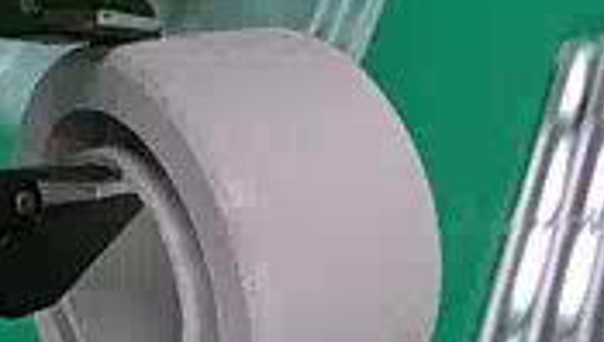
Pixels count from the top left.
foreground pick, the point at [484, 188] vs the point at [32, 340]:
the point at [32, 340]
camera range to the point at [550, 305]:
52cm
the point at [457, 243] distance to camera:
56cm
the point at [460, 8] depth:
56cm
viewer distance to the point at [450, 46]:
55cm
